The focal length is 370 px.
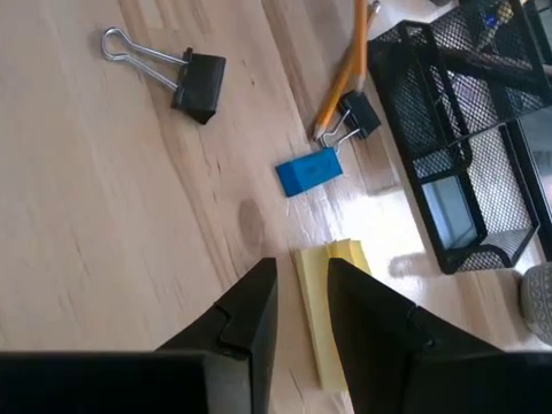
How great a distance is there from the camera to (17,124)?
0.435 ft

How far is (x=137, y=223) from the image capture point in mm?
154

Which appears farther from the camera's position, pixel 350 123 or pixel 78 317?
pixel 350 123

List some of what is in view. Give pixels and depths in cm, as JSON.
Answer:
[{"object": "blue eraser", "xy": [308, 171], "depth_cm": 22.0}]

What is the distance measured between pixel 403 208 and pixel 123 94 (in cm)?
21.9

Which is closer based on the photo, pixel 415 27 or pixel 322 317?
pixel 322 317

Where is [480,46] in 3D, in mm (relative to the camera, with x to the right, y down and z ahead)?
(159, -125, 291)

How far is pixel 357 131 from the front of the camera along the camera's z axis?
26.4 cm

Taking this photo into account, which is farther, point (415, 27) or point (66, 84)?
point (415, 27)

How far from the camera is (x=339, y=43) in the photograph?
0.287 metres

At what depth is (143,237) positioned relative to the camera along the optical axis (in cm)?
15.4

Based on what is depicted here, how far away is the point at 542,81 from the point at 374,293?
28.1 cm

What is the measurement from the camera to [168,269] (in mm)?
158

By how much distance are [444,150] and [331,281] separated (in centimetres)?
23.9

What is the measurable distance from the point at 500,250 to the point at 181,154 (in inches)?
9.59

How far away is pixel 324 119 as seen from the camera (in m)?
0.245

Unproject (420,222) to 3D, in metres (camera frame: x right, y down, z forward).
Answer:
(0.119, 0.013, 0.308)

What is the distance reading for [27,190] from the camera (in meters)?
0.130
